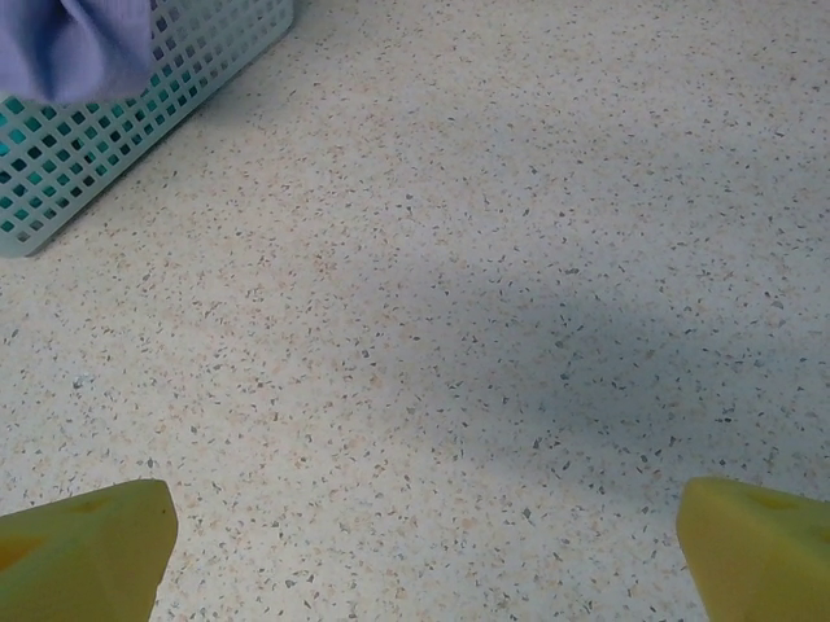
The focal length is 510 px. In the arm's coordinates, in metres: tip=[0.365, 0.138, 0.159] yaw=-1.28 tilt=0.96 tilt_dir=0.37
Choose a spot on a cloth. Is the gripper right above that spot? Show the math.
Cloth: pixel (68, 51)
Spot straight below the gripper: (462, 555)
Gap right in the picture: about -0.178 m
Gap up in the picture: about 0.221 m
Picture right, in the arm's axes = (cos(yaw), sin(yaw)) = (cos(-1.28), sin(-1.28)) = (0.287, -0.958)
Picture up, in the arm's axes = (-sin(yaw), cos(yaw)) = (0.958, 0.287)
Move = gap right * picture right + gap up * picture up = -0.178 * (0.287, -0.958) + 0.221 * (0.958, 0.287) = (0.161, 0.234) m
Goal = tip + move = (0.365, 0.138) + (0.161, 0.234) = (0.526, 0.372) m
Length of the move = sqrt(0.161^2 + 0.234^2) = 0.284 m
Lined up (within 0.02 m)? 0.284 >= 0.02, so no
